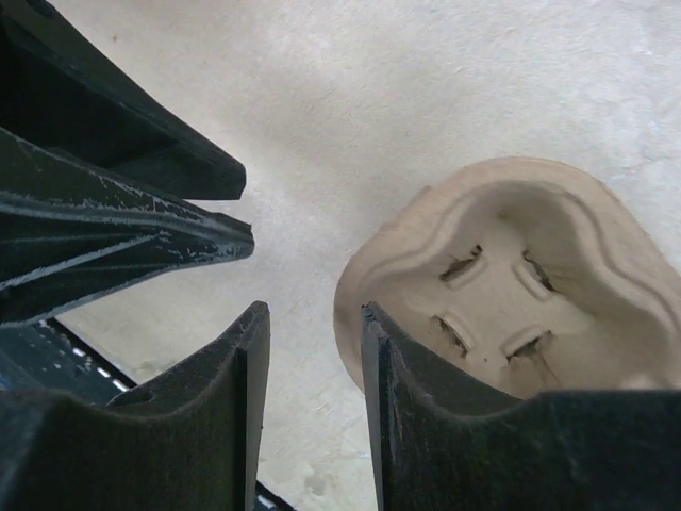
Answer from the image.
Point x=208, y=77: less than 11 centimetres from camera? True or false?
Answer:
False.
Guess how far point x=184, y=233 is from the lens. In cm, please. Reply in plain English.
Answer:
Looks like 13.0 centimetres.
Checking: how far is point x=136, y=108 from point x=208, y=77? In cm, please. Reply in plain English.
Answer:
I'd say 11.2 centimetres.
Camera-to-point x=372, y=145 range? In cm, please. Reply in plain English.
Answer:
Approximately 21.5 centimetres.
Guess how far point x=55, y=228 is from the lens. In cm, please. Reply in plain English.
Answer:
About 11.4 centimetres from the camera.
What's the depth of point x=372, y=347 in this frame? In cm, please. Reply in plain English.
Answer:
Its depth is about 10.8 centimetres.
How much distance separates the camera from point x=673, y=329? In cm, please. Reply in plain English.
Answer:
14.5 centimetres, roughly.
